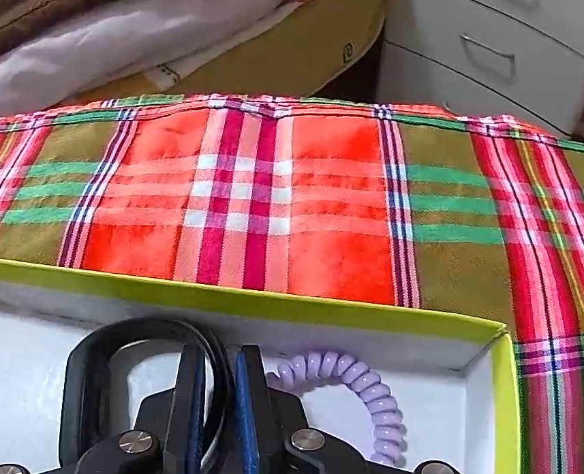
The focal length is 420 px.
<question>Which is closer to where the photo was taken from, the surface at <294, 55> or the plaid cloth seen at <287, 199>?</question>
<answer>the plaid cloth seen at <287, 199></answer>
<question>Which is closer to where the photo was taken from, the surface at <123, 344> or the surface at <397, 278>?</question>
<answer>the surface at <123, 344></answer>
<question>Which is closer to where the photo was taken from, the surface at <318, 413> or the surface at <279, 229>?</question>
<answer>the surface at <318, 413></answer>
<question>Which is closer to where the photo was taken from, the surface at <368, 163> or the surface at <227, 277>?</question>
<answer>the surface at <227, 277></answer>
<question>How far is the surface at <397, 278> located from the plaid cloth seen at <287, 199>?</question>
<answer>56 millimetres</answer>
